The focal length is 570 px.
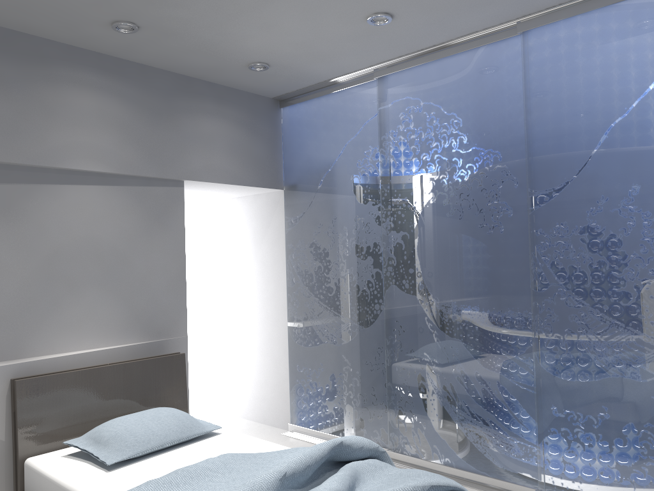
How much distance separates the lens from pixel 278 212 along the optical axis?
4.78 metres

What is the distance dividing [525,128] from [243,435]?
7.78ft

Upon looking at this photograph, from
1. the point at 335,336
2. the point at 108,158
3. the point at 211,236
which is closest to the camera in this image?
the point at 108,158

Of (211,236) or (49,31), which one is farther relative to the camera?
(211,236)

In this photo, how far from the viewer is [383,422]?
3.99 m

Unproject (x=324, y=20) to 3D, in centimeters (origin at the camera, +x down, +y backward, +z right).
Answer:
(-126, -317, -2)

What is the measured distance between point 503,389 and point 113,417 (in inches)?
91.0

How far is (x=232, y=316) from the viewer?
17.1 ft

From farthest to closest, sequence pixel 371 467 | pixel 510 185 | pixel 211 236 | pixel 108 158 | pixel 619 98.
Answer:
pixel 211 236 > pixel 108 158 > pixel 510 185 > pixel 619 98 > pixel 371 467

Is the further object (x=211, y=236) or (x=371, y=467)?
(x=211, y=236)

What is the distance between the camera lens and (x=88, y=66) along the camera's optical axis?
3497mm

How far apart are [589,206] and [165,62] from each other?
2776 mm

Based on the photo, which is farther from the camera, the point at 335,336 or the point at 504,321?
the point at 335,336

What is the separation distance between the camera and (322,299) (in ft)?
14.4

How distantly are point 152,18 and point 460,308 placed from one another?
8.07ft

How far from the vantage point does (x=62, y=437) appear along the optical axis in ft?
10.3

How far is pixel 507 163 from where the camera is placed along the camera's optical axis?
3330 mm

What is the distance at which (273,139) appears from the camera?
4.66 m

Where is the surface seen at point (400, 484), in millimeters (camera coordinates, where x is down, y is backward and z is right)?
(945, -2243, 292)

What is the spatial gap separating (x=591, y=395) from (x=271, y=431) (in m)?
2.64

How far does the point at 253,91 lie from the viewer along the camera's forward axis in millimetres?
4454

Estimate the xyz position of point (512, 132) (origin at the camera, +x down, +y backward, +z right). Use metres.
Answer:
(-0.66, -3.31, 1.08)

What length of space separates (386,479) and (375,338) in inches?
65.1
